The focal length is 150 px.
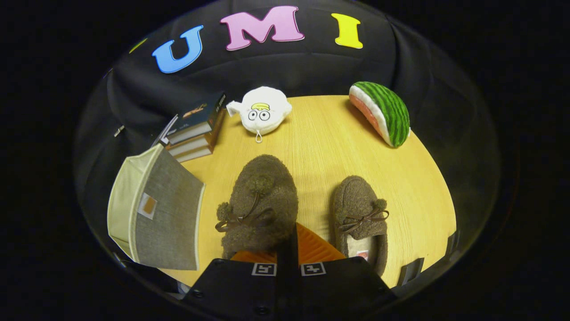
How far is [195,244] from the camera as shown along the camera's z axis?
222 mm

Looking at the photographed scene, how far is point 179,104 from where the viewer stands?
56.6 centimetres

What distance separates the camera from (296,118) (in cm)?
47.4

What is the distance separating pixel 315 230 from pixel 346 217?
0.08 metres

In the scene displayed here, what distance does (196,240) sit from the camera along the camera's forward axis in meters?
0.23

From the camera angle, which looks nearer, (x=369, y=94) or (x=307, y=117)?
(x=369, y=94)

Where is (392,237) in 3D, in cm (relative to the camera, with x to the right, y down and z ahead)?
(19.8, 15.8, 19.5)

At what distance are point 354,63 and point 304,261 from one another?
0.91 m

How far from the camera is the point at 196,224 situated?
0.25m

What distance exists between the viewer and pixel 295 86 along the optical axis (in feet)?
2.12

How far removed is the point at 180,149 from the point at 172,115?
1.691 ft

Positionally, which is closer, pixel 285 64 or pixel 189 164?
pixel 189 164

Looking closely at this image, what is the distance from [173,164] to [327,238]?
13.15 inches

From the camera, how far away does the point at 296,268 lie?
0.07 metres

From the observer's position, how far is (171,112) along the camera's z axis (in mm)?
582

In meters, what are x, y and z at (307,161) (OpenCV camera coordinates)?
(0.044, -0.014, 0.348)

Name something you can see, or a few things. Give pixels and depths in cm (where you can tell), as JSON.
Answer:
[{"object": "watermelon plush", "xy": [383, 113], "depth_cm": 29.5}, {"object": "storage box", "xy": [156, 209]}, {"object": "white plush toy", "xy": [263, 112], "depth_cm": 37.5}, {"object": "bench", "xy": [330, 142], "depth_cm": 37.8}]

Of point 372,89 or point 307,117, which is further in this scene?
point 307,117
